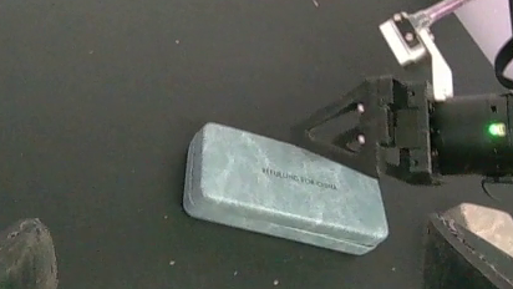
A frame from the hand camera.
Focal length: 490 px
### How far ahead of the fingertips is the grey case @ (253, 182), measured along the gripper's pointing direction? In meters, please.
Roughly 0.215m

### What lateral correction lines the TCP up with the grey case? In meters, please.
Right 0.008m

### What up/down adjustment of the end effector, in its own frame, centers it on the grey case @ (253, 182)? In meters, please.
Down 0.151m

